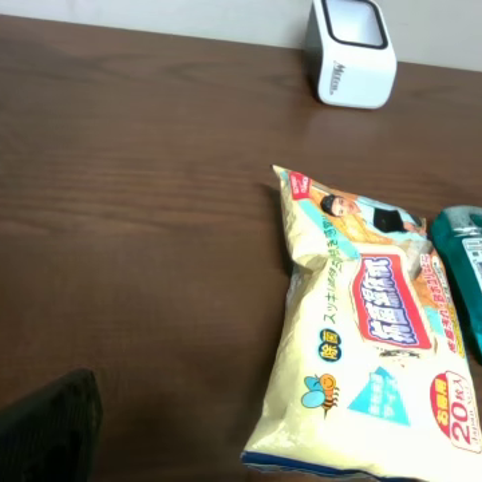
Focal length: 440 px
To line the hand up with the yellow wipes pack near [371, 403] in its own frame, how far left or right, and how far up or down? right by 31 mm, then down by 78 mm
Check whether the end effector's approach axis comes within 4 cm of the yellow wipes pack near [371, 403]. no
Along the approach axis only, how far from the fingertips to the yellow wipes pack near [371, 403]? roughly 71 mm
